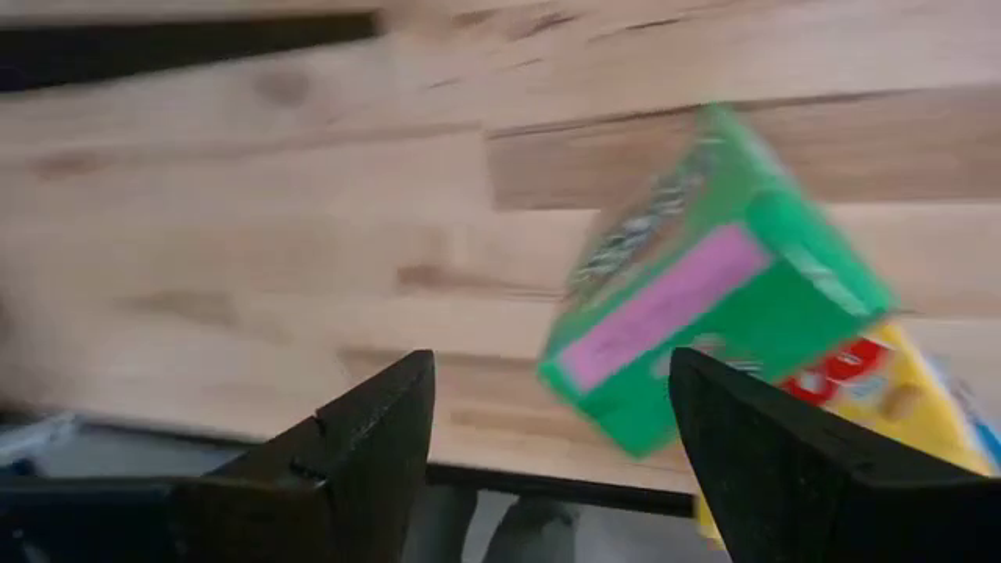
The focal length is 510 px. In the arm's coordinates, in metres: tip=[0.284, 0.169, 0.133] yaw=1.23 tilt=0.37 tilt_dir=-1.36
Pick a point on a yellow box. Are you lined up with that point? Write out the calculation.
Yellow box: at (876, 390)
Going straight down, the gripper lands at: (580, 306)
Offset right in the image: about 0.085 m
Offset up in the image: about -0.029 m
Image right, in the arm's axes = (cos(yaw), sin(yaw)) = (cos(1.23), sin(1.23)) = (0.334, 0.942)
Image up, in the arm's axes = (-sin(yaw), cos(yaw)) = (-0.942, 0.334)
Move = offset right * image right + offset up * image up = 0.085 * (0.334, 0.942) + (-0.029) * (-0.942, 0.334) = (0.056, 0.070) m
New position = tip + move = (0.284, 0.169) + (0.056, 0.070) = (0.340, 0.239) m
Distance to move = sqrt(0.056^2 + 0.070^2) = 0.090 m
Lined up (within 0.02 m)? 0.090 >= 0.02, so no
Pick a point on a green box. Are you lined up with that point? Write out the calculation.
Green box: at (712, 282)
Going straight down, the gripper lands at: (580, 306)
Offset right in the image: about 0.029 m
Offset up in the image: about 0.017 m
Image right, in the arm's axes = (cos(yaw), sin(yaw)) = (cos(1.23), sin(1.23)) = (0.334, 0.942)
Image up, in the arm's axes = (-sin(yaw), cos(yaw)) = (-0.942, 0.334)
Move = offset right * image right + offset up * image up = 0.029 * (0.334, 0.942) + 0.017 * (-0.942, 0.334) = (-0.006, 0.033) m
New position = tip + move = (0.284, 0.169) + (-0.006, 0.033) = (0.278, 0.202) m
Distance to move = sqrt((-0.006)^2 + 0.033^2) = 0.034 m
Lined up (within 0.02 m)? 0.034 >= 0.02, so no
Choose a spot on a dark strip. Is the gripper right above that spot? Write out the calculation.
Dark strip: at (172, 46)
Going straight down, the gripper lands at: (580, 306)
Offset right in the image: about -0.234 m
Offset up in the image: about 0.042 m
Image right, in the arm's axes = (cos(yaw), sin(yaw)) = (cos(1.23), sin(1.23)) = (0.334, 0.942)
Image up, in the arm's axes = (-sin(yaw), cos(yaw)) = (-0.942, 0.334)
Move = offset right * image right + offset up * image up = -0.234 * (0.334, 0.942) + 0.042 * (-0.942, 0.334) = (-0.118, -0.206) m
New position = tip + move = (0.284, 0.169) + (-0.118, -0.206) = (0.166, -0.037) m
Distance to move = sqrt((-0.118)^2 + (-0.206)^2) = 0.237 m
Lined up (within 0.02 m)? 0.237 >= 0.02, so no
